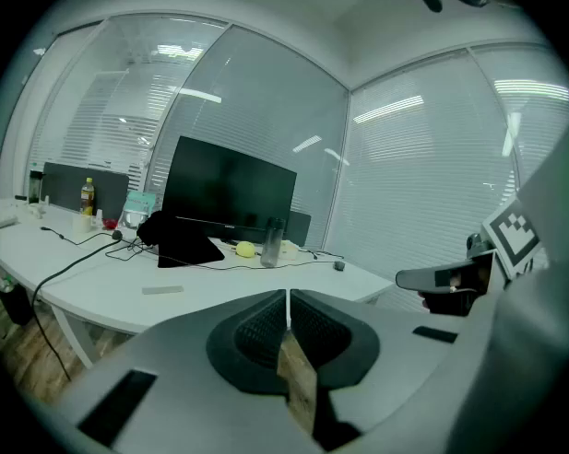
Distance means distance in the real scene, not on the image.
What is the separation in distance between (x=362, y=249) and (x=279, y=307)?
92.1cm

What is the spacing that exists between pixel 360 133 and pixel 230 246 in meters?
1.29

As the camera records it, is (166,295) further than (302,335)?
Yes

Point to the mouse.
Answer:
[337,265]

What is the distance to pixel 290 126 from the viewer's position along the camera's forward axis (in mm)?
826

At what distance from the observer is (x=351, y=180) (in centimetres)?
99.5

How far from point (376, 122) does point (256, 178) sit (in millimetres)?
1040

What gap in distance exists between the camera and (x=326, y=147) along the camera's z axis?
999 millimetres

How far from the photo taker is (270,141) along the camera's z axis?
0.79m

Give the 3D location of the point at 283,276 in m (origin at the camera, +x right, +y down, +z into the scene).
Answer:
(-0.004, 0.184, 0.497)

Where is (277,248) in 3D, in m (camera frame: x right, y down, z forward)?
(-0.029, 0.085, 0.548)

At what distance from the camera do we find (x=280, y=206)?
738 mm

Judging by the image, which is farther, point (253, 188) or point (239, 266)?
point (253, 188)

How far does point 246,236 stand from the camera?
2.565 feet

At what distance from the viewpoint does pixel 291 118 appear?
818 mm

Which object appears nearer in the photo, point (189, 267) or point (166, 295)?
point (166, 295)

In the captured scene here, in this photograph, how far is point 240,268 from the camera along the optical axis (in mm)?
478

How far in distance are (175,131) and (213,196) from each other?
453 mm
